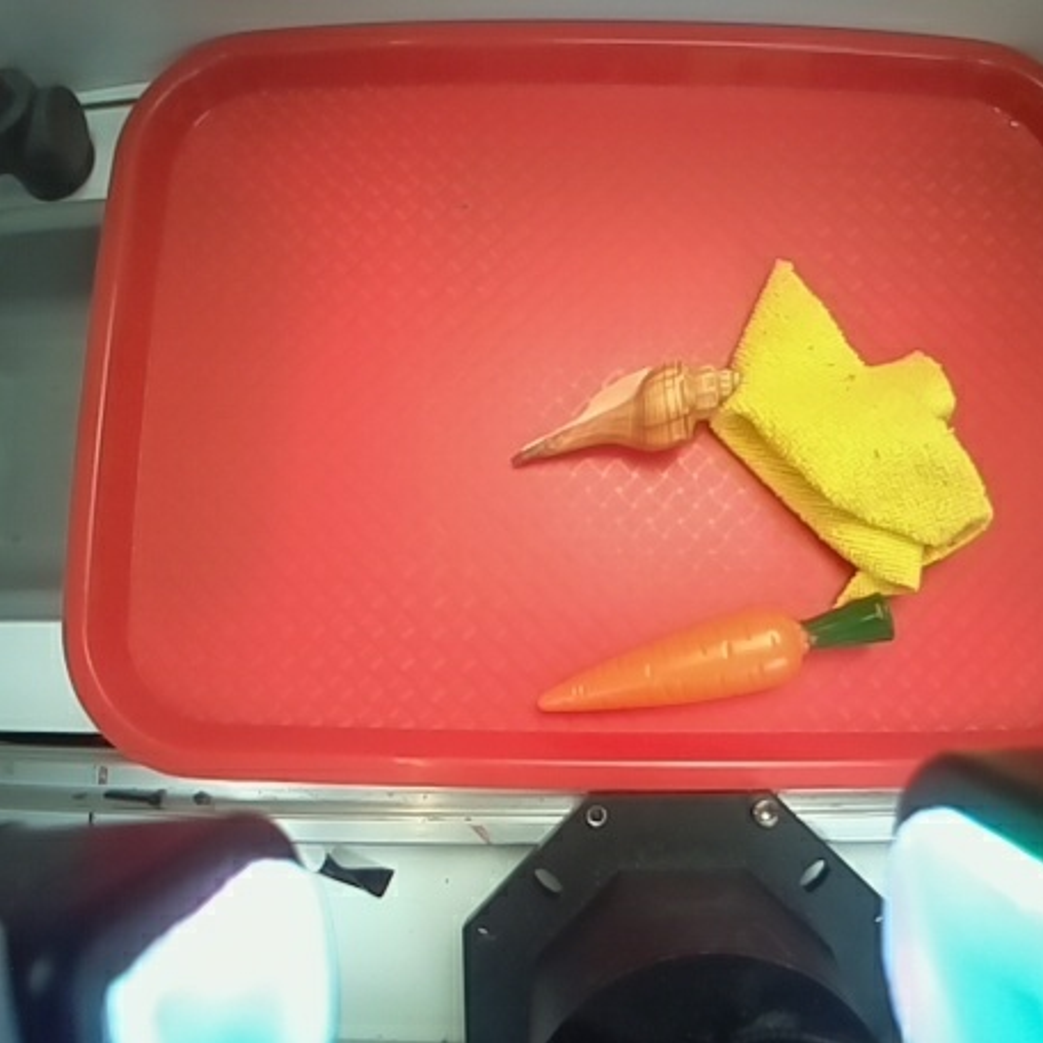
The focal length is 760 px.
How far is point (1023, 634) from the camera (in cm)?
29.3
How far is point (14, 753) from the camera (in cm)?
28.5
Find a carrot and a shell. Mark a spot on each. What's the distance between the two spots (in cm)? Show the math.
Carrot: pixel (701, 659), depth ≈ 26.2 cm
Shell: pixel (637, 412), depth ≈ 26.5 cm
Offset across the image ≈ 8.9 cm
Depth offset = 26.5 - 26.2 = 0.3 cm
Straight-line distance = sqrt(offset across the image^2 + depth offset^2) = sqrt(8.9^2 + 0.3^2) = 8.9 cm
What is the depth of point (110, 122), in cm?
31.2
